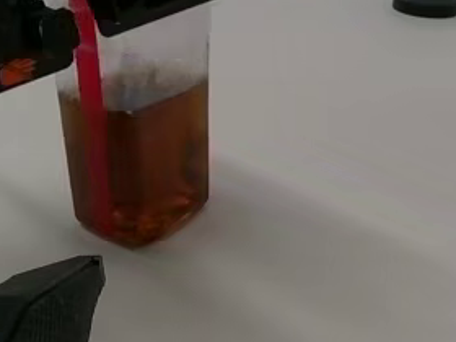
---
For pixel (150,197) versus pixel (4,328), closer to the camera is pixel (4,328).
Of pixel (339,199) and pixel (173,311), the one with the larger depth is pixel (339,199).
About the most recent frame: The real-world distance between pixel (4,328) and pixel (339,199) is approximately 9.8 inches.
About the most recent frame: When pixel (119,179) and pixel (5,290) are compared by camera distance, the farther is pixel (119,179).
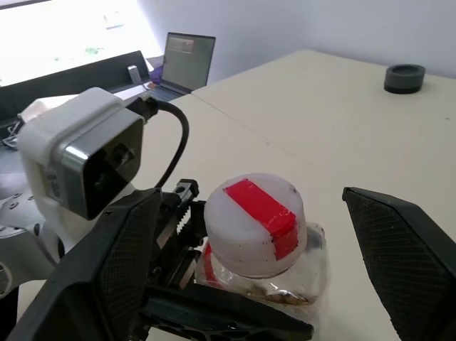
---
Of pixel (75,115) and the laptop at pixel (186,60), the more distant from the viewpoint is the laptop at pixel (186,60).
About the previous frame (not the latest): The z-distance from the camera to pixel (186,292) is 9.8 inches.
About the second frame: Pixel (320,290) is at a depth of 4.3 inches.
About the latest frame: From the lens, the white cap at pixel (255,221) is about 3.6 inches away.
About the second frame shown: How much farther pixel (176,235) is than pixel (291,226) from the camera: 2.6 inches.
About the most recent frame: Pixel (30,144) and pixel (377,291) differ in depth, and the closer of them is pixel (377,291).
